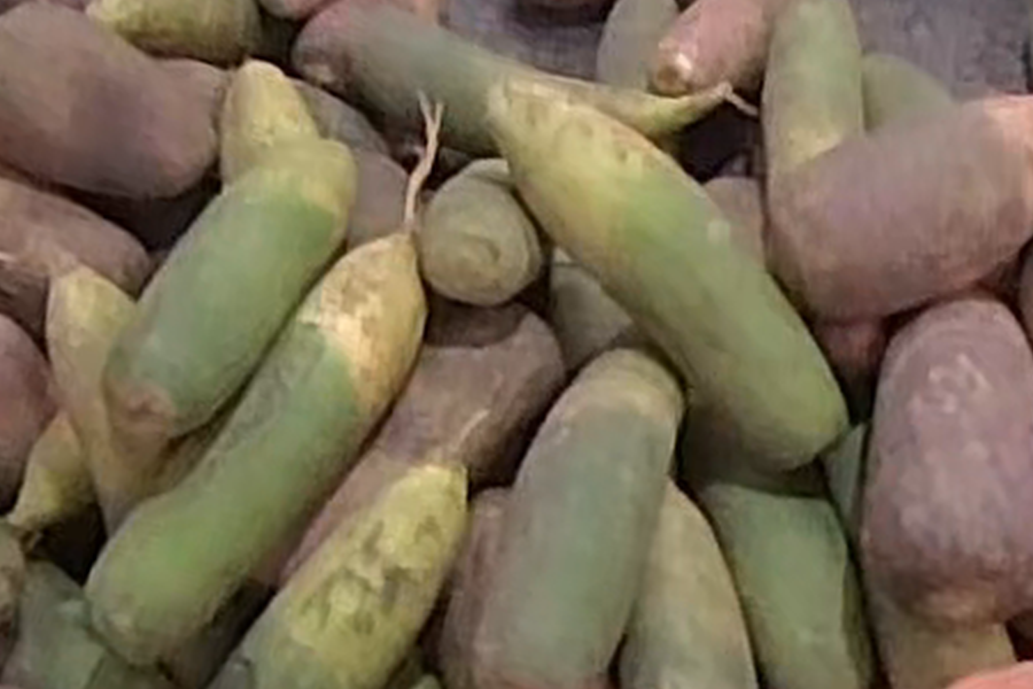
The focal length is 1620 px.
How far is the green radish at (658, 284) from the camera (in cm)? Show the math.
Endpoints: (511, 78), (827, 446)
Real size ≈ 21.1 cm
Apparent size = √((827 - 511)² + (446 - 78)²) = 485 px
Depth = focal length · real size / apparent size = 1620 · 21.1 / 485 = 70.5 cm
